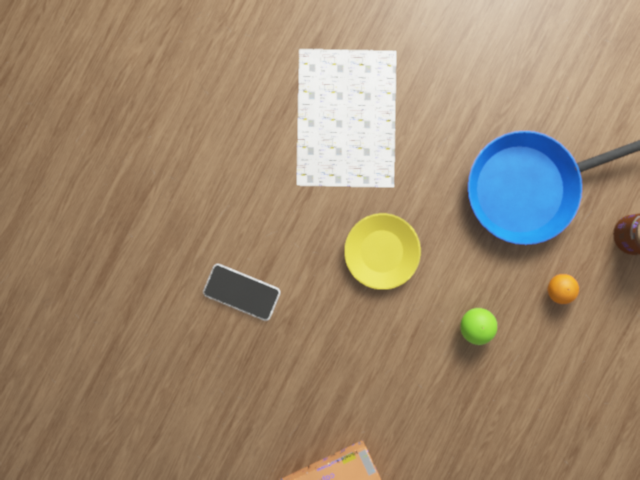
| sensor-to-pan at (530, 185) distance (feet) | 5.4 |
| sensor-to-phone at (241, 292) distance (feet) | 5.4 |
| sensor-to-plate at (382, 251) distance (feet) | 5.4 |
